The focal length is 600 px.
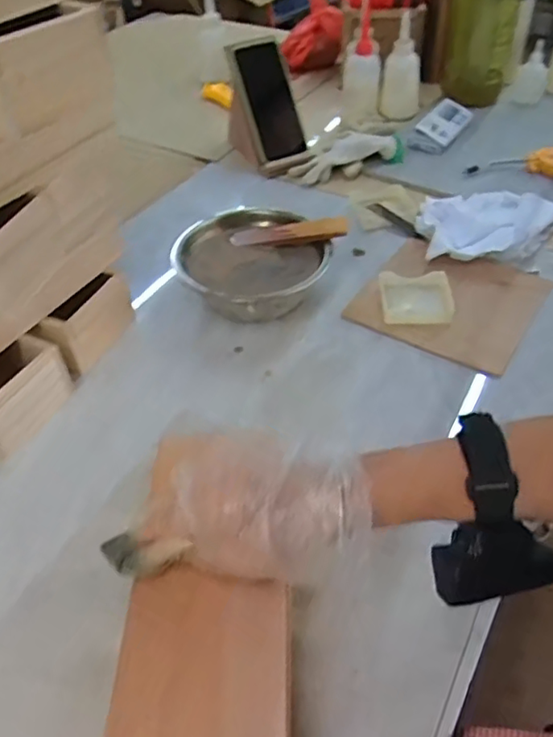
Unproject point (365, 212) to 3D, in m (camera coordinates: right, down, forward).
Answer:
(0.119, -0.210, 0.804)

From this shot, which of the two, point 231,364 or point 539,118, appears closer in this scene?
point 231,364

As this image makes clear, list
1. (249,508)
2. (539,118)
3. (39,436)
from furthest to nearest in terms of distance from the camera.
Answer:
(539,118) → (39,436) → (249,508)

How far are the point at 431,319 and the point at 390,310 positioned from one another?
1.77 inches

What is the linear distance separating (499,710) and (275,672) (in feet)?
2.92

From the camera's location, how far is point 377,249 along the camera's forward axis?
0.79m

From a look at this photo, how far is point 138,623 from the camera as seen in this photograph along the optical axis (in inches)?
14.22

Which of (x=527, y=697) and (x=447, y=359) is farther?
(x=527, y=697)

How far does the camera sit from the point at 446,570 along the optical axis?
14.07 inches

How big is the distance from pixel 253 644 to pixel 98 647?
13.2 centimetres

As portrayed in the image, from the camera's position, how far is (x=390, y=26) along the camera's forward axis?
1.02m

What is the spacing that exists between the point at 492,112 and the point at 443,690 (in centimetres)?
95.1

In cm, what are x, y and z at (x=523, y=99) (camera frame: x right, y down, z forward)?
(43.8, -47.8, 106.4)

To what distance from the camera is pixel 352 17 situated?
107.6 cm

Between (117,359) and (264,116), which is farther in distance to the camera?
(264,116)

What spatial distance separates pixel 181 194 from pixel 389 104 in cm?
46.0

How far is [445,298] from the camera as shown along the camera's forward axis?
67.7cm

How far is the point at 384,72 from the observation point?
1.04 meters

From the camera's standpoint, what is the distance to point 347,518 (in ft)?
1.10

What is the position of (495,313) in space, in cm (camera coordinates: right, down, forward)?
(24.1, -6.1, 66.0)

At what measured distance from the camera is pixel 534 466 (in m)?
0.35

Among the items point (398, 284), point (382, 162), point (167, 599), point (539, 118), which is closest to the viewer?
point (167, 599)

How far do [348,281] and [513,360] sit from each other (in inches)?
8.90
